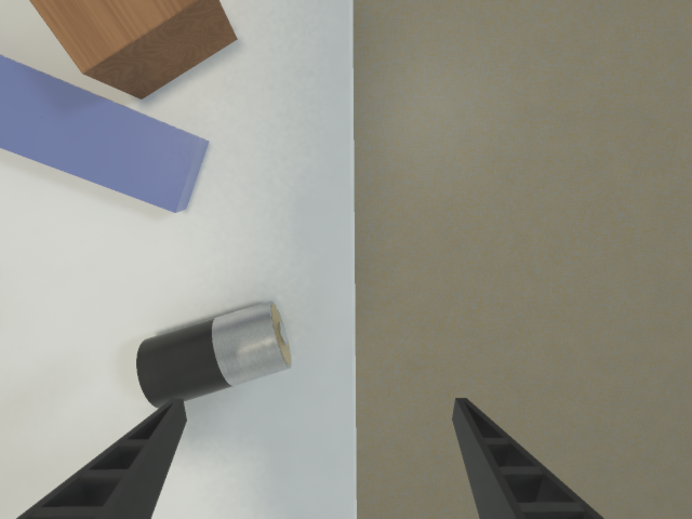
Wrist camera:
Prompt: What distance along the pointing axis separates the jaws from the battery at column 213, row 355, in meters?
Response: 0.059 m

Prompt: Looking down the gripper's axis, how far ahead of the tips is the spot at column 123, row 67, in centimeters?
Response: 7.1 cm

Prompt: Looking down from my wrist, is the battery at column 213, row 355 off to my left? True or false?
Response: True

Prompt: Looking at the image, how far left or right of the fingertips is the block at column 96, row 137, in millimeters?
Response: 91 mm to the left

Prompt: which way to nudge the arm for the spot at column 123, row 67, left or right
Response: Left

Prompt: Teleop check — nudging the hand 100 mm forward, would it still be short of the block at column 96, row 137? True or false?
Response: False

